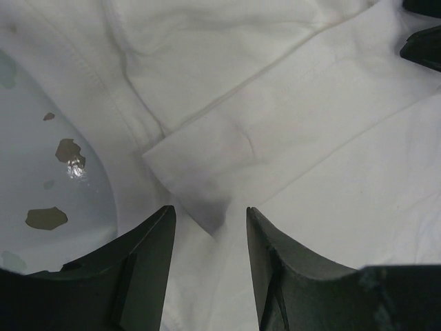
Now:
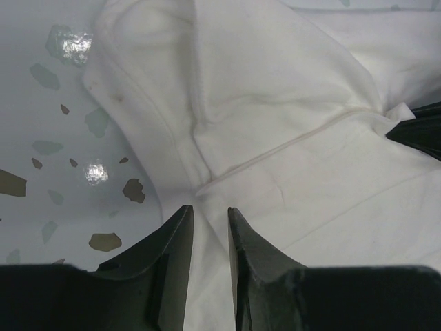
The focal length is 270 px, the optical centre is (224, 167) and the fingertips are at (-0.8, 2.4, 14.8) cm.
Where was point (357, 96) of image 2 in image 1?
[324, 11]
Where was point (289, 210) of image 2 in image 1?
[261, 162]
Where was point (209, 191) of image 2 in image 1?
[161, 150]
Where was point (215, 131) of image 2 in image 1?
[153, 69]
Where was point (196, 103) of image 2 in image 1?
[114, 26]
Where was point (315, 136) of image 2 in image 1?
[277, 67]
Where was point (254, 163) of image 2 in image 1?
[210, 109]
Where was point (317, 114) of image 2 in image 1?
[278, 41]
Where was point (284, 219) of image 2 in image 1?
[253, 173]
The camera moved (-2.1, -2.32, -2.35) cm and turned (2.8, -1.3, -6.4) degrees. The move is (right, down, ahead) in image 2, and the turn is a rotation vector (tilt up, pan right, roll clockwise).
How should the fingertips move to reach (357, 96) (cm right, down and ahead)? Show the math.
In image 1: (324, 11)
Lens distortion: small
Without the rotation = (324, 11) rotated by (-2.8, 1.3, 6.4) degrees = (344, 39)
Shift in y = 39 - 96 = -57 px
Pixels from centre = 39 - 167 = -128 px
Depth = (focal length * move down - pixels from centre * move ahead) / shift = (270 * (-2.32) - (-128) * (-2.35)) / (-57) = (-626.4 - 300.8) / (-57) = -927.2 / (-57) = 16.3 cm
Right of the camera = (x - centre x) * depth / focal length = (357 - 224) * 16.3 / 270 = 8.0 cm
Down from the camera = (y - centre y) * depth / focal length = (96 - 167) * 16.3 / 270 = -4.3 cm
Offset = (right, down, depth) - fingertips = (8.0, -4.3, 16.3) - (-0.8, 2.4, 14.8) = (8.8, -6.7, 1.5) cm
Would closing now pinch that exact spot? no
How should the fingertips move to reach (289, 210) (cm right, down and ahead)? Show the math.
In image 1: (261, 162)
Lens distortion: small
Without the rotation = (261, 162) rotated by (-2.8, 1.3, 6.4) degrees = (267, 180)
Shift in y = 180 - 210 = -30 px
Pixels from centre = 180 - 167 = 13 px
Depth = (focal length * move down - pixels from centre * move ahead) / shift = (270 * (-2.32) - 13 * (-2.35)) / (-30) = (-626.4 - (-30.55)) / (-30) = -595.85 / (-30) = 19.9 cm
Right of the camera = (x - centre x) * depth / focal length = (289 - 224) * 19.9 / 270 = 4.8 cm
Down from the camera = (y - centre y) * depth / focal length = (210 - 167) * 19.9 / 270 = 3.2 cm
Offset = (right, down, depth) - fingertips = (4.8, 3.2, 19.9) - (-0.8, 2.4, 14.8) = (5.6, 0.8, 5.1) cm
Would closing now pinch that exact spot? no
